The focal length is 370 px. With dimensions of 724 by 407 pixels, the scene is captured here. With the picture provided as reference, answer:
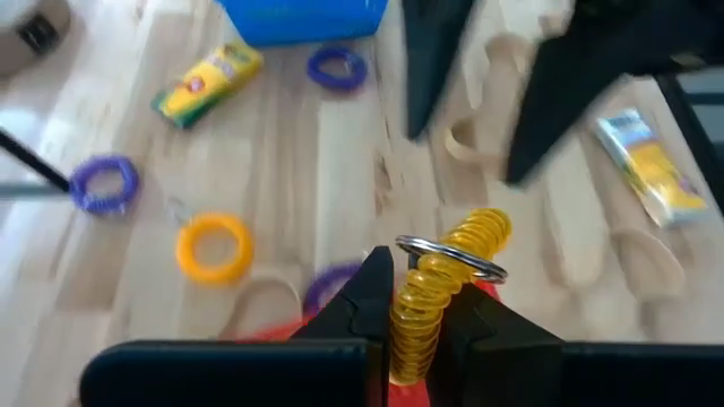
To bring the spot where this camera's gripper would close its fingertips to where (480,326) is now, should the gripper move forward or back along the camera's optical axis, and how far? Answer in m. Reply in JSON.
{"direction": "back", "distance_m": 0.047}

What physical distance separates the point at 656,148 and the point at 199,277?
1.152ft

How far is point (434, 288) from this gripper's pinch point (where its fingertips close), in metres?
0.034

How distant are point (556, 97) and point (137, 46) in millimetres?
368

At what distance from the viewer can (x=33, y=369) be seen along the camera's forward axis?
22.3 cm

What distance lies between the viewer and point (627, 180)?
11.37 inches

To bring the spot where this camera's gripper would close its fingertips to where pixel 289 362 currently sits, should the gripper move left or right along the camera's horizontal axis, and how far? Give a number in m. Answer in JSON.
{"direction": "left", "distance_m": 0.017}

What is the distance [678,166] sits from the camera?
301 mm

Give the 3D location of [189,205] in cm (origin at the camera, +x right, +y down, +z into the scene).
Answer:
(-13.1, -0.1, 27.3)

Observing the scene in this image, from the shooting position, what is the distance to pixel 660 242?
257mm

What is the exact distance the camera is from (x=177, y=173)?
285 mm

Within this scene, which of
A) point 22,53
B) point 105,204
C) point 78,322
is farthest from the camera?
point 22,53

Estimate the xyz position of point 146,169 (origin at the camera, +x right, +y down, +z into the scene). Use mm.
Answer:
(-171, -29, 285)

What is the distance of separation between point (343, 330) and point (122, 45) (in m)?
0.397

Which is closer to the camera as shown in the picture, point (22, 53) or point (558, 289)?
point (558, 289)

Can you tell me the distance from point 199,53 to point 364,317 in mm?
354

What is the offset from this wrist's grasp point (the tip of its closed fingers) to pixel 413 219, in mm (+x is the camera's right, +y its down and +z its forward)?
(26, -9, 164)

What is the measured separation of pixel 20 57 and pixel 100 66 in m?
0.060

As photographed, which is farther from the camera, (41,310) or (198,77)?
(198,77)

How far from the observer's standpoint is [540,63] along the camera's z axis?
154 mm

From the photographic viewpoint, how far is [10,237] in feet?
0.845

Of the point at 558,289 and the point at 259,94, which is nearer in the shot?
the point at 558,289

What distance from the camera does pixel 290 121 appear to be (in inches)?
12.19

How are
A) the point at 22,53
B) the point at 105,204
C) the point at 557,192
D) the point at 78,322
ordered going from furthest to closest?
1. the point at 22,53
2. the point at 557,192
3. the point at 105,204
4. the point at 78,322

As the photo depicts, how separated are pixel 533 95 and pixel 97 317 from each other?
0.286 m

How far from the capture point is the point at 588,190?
0.948ft

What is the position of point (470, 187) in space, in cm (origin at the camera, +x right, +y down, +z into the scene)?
(8.3, -1.5, 28.7)
